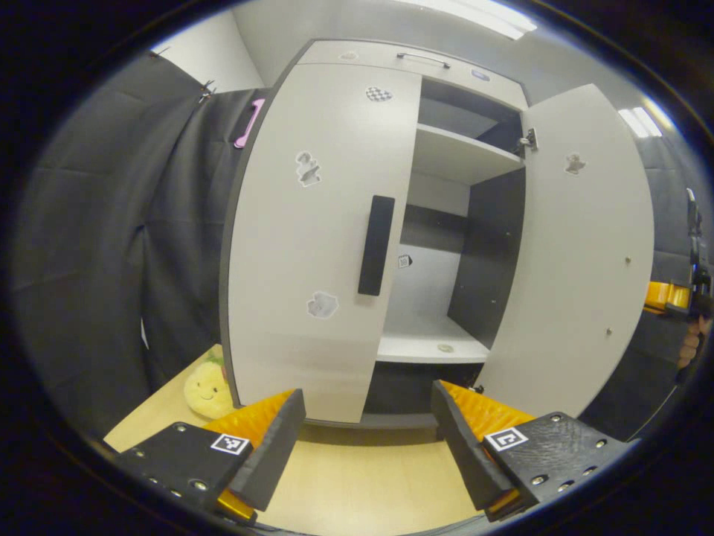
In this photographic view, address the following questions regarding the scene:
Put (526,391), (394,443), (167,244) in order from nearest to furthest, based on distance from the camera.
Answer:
(526,391) < (394,443) < (167,244)

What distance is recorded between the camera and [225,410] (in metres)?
0.445

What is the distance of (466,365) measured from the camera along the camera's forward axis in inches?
20.61

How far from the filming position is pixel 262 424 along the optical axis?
0.090m

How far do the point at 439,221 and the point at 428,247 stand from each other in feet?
0.326

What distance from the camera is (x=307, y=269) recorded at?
0.377 meters

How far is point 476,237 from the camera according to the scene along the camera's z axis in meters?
0.614

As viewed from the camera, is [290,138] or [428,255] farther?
[428,255]

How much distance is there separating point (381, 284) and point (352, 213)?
13.7cm

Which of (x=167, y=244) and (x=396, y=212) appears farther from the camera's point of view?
(x=167, y=244)

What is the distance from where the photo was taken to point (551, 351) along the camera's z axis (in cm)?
26.0

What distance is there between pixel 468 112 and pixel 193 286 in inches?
49.64

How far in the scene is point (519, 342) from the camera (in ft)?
1.154

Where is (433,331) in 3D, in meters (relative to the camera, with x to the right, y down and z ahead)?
(0.205, 0.193, 0.590)

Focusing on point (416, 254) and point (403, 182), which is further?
point (416, 254)

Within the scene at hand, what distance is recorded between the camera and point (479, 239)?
594 millimetres

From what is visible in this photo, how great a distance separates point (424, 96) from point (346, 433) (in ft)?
3.389

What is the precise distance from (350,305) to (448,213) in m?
0.490

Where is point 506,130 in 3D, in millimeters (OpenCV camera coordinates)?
(372, -397, 413)

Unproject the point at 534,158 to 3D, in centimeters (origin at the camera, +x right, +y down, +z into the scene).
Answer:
(35.7, -25.4, 33.1)

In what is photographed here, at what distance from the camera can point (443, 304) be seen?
2.467 ft

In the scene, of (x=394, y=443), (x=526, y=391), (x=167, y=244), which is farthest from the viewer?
(x=167, y=244)

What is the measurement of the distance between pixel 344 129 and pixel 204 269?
2.990ft
